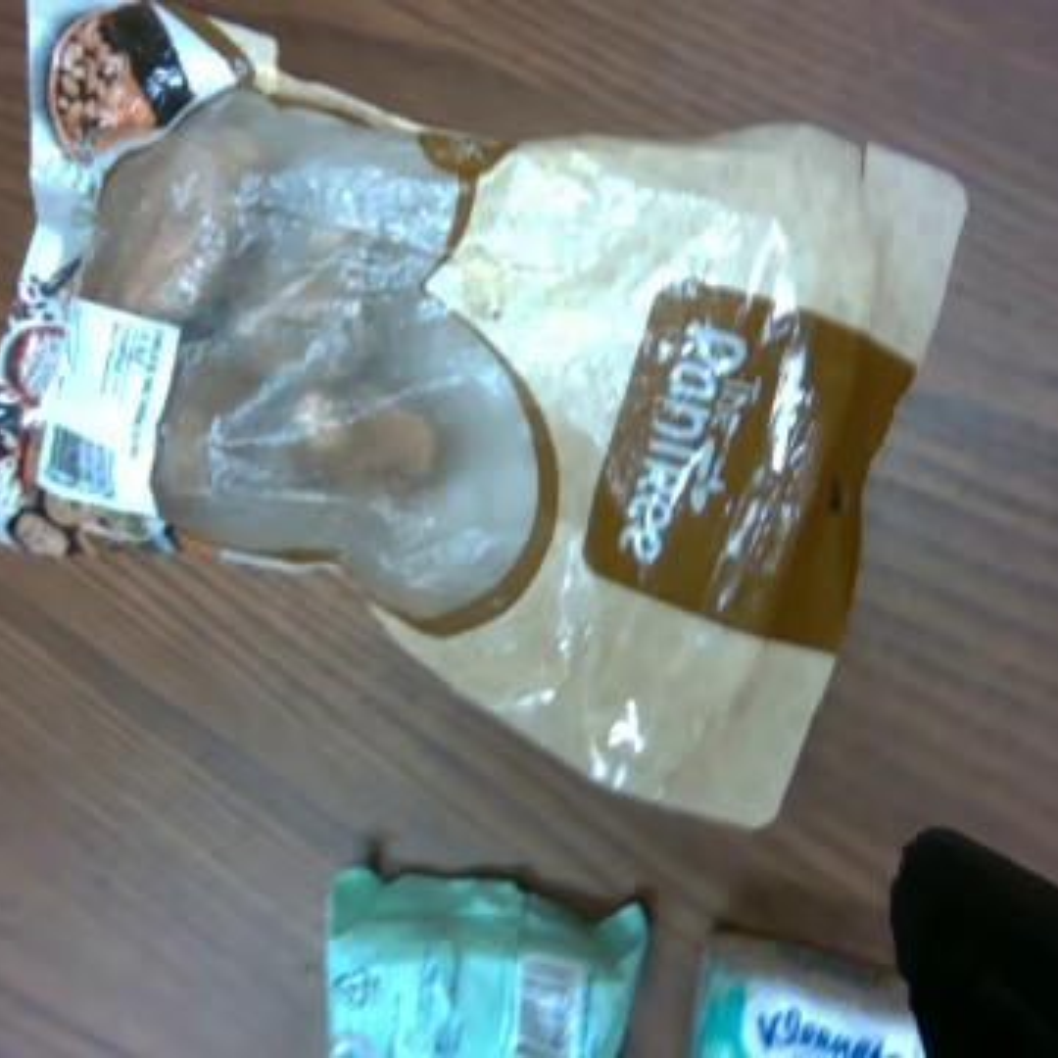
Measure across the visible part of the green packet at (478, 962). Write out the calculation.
Real size ~ 7.7 cm
Endpoints: (327, 962), (639, 962)
Apparent size = 639 - 327 = 312 px
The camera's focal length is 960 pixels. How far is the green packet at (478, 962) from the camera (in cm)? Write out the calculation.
Depth = focal length * real size / apparent size = 960 * 7.7 / 312 = 23.7 cm
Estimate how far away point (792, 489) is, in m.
0.205
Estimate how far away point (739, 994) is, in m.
0.215
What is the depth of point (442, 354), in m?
0.216
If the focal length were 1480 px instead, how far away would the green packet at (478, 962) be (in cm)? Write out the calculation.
Depth = focal length * real size / apparent size = 1480 * 7.7 / 312 = 36.5 cm
